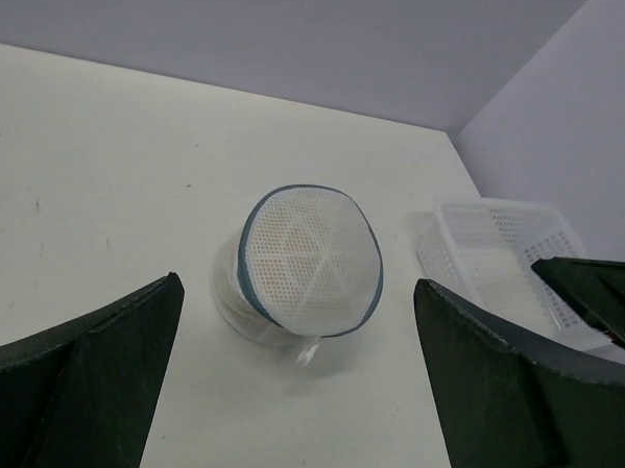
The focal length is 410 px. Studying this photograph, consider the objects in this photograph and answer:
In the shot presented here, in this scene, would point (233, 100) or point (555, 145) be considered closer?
point (233, 100)

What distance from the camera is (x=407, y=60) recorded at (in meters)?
0.76

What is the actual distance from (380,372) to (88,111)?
532 mm

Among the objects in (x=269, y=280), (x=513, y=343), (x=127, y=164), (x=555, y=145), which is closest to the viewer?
(x=513, y=343)

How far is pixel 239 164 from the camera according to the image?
0.63 meters

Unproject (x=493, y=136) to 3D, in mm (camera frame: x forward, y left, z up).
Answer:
(915, -406, 221)

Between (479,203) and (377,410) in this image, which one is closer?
(377,410)

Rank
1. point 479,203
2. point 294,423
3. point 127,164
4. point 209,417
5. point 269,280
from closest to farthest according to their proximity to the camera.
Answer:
point 269,280
point 209,417
point 294,423
point 127,164
point 479,203

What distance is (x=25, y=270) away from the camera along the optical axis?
0.42m

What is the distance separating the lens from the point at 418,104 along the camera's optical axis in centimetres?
87.3

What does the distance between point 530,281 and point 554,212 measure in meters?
0.14

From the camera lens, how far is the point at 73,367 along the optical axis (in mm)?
83

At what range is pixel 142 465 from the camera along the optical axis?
1.222 ft

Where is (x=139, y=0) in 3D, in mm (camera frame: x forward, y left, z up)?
(550, 235, 317)

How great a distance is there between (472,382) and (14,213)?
19.94 inches

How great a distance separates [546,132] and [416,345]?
531 millimetres

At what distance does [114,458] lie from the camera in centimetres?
10.0

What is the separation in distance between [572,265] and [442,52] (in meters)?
0.57

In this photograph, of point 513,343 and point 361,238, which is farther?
point 361,238

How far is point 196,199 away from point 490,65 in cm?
65.3

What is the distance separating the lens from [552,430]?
2.52 inches

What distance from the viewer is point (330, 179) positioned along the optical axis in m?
0.70

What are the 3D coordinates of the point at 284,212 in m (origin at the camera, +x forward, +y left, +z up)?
(0.404, 0.028, 0.022)
